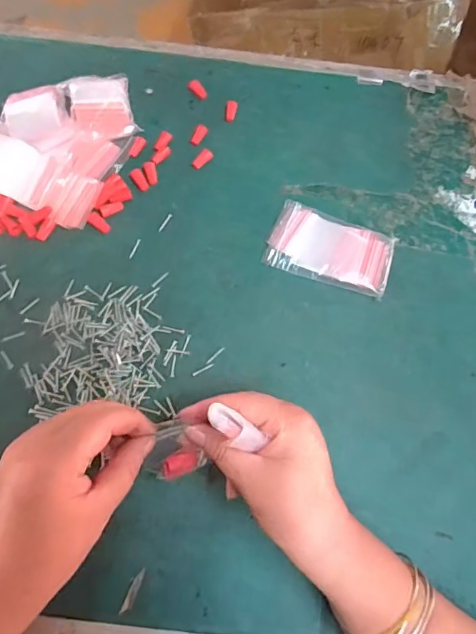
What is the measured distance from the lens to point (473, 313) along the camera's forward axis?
43.3 cm

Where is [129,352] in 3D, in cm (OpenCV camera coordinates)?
(-9.3, 3.0, 41.1)

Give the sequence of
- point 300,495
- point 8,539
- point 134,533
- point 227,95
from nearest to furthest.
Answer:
point 8,539 < point 300,495 < point 134,533 < point 227,95

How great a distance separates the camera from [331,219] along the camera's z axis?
0.451 m

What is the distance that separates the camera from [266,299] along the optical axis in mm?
435

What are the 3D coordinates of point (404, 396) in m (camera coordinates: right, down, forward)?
(0.144, 0.067, 0.405)

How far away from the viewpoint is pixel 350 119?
510 mm

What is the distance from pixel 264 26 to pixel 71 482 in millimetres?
991

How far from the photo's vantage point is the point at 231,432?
280 mm

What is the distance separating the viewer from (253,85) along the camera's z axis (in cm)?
52.9

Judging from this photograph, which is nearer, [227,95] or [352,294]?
[352,294]

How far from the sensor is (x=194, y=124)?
511mm

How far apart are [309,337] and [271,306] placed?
44 mm

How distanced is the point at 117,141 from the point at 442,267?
1.174 feet

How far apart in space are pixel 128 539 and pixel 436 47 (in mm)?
978

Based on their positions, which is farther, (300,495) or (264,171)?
(264,171)

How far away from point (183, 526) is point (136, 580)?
4.6cm

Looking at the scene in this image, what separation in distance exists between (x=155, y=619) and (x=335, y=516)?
6.13 inches

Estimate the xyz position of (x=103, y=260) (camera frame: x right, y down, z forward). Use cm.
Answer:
(-12.6, -5.4, 44.7)

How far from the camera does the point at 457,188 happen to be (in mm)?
485

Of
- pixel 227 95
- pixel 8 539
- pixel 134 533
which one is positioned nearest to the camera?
pixel 8 539

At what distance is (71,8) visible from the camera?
2054 mm

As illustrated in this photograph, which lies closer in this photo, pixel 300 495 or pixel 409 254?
pixel 300 495
